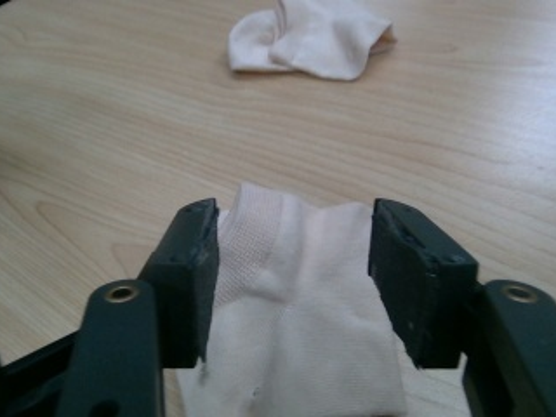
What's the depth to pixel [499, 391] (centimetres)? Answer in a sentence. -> The distance from the camera to pixel [499, 391] is 6.3 cm.
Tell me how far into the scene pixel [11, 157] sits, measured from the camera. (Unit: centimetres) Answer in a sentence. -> In this image, the depth of pixel [11, 157] is roughly 22.4 cm.
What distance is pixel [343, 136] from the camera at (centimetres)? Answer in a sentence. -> The distance between the lens and pixel [343, 136] is 21.0 cm.
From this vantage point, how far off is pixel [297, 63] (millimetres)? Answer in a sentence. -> In camera coordinates, pixel [297, 63] has a depth of 245 mm.
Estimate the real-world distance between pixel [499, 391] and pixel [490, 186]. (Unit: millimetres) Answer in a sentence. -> The Euclidean distance from pixel [499, 391] to pixel [490, 186] measures 139 mm.
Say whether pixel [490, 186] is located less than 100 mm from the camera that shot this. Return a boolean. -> false
